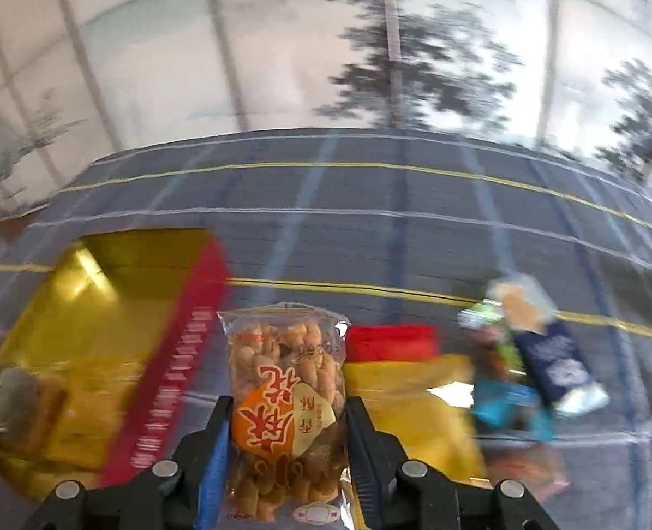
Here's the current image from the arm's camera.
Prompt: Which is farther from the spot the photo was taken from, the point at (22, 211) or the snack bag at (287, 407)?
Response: point at (22, 211)

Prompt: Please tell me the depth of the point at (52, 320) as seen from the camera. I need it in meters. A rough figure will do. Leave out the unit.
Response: 0.24

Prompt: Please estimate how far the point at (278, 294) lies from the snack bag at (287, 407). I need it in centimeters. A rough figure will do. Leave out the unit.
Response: 17

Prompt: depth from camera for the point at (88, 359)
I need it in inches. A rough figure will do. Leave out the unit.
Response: 9

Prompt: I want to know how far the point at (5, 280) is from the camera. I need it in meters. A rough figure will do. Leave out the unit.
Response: 0.33

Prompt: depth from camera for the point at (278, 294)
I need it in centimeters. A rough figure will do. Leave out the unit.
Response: 26

